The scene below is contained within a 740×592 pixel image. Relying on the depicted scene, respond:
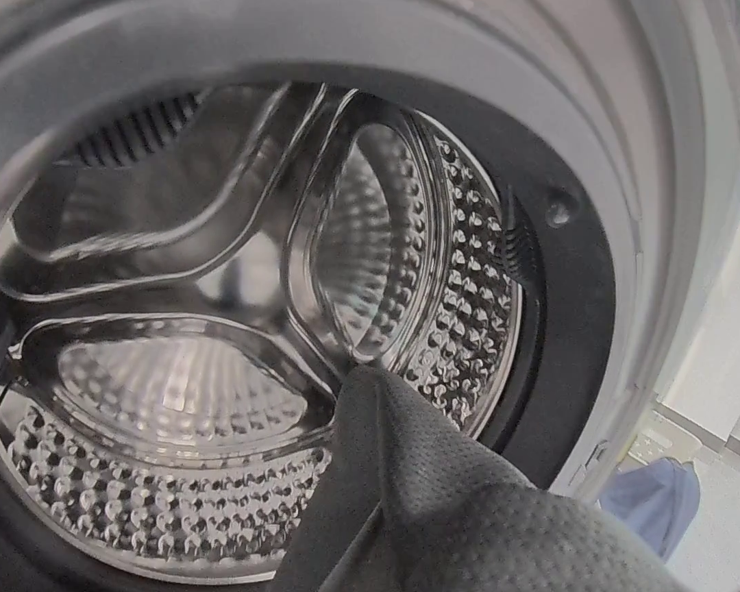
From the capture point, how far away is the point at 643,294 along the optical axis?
0.550ft

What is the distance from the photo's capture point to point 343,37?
0.190ft

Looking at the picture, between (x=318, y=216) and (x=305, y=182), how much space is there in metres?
0.04

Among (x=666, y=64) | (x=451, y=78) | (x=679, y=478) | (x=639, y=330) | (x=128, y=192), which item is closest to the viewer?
(x=451, y=78)

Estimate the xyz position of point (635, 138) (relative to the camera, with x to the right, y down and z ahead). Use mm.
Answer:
(106, -67, 115)

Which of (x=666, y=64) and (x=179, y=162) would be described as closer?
(x=666, y=64)

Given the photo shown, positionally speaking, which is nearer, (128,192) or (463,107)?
(463,107)

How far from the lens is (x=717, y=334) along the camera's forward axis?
1474 mm

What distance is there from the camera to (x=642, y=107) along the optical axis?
0.11 metres

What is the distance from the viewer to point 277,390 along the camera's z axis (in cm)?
42.0

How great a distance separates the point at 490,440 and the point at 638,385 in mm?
120

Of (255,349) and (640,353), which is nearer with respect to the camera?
(640,353)

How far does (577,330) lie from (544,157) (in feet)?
0.36

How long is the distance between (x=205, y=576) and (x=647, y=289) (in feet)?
1.10

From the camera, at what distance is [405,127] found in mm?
392

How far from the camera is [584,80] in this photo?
0.09 metres

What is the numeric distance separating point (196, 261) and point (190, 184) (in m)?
0.07

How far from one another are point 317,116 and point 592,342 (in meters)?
0.32

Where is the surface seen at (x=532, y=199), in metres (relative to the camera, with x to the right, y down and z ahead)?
(0.063, -0.039, 0.129)

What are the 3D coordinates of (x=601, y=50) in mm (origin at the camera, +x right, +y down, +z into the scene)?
(75, -85, 90)

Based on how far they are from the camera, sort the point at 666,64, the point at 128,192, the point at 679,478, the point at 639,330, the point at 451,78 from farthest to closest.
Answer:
1. the point at 679,478
2. the point at 128,192
3. the point at 639,330
4. the point at 666,64
5. the point at 451,78

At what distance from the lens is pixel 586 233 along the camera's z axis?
12.2 centimetres

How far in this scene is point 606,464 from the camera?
23.6cm
